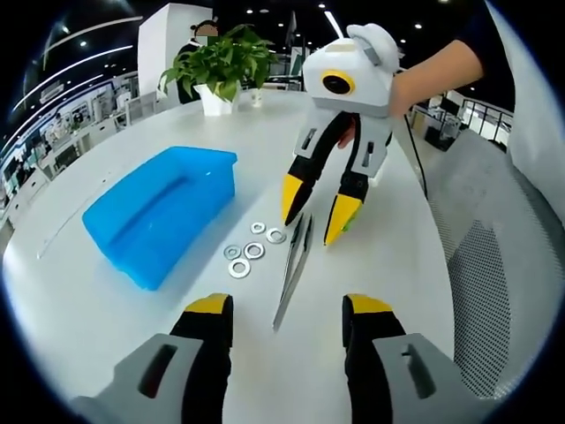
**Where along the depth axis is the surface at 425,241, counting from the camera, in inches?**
7.1 in

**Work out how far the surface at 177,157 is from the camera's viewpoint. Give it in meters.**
0.224 m

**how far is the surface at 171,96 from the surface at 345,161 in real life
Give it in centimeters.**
298.0 cm

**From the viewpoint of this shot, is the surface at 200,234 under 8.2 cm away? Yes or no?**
no

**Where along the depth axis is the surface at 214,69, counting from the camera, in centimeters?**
40.5 cm

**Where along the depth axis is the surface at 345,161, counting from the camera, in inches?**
12.6 in

